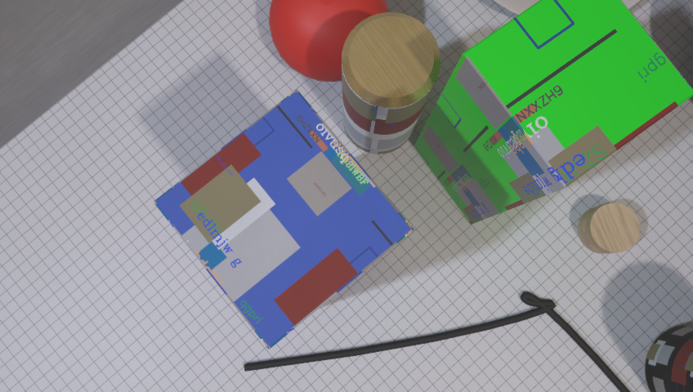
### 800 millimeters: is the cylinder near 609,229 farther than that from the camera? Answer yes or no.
no

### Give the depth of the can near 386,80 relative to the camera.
314 millimeters

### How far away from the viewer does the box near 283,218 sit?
231 millimeters

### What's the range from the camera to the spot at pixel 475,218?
416 millimeters

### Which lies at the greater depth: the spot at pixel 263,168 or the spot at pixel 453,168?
the spot at pixel 453,168

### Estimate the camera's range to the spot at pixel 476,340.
428 millimeters

